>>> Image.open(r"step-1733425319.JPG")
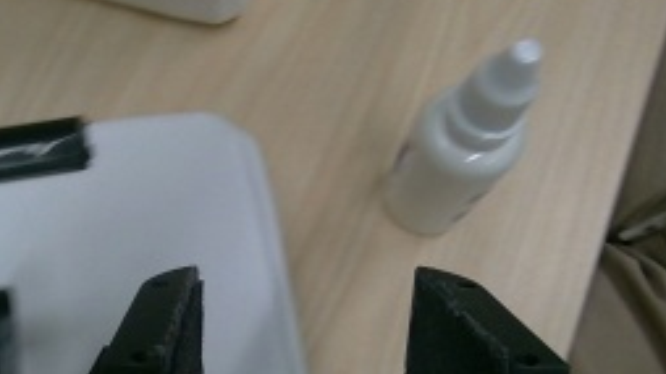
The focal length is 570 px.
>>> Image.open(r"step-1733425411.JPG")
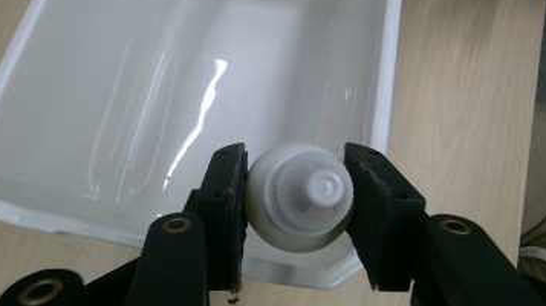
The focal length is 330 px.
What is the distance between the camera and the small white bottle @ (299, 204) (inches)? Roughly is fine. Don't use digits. three inches
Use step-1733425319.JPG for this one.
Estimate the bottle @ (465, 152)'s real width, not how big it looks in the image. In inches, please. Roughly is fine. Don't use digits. one inch
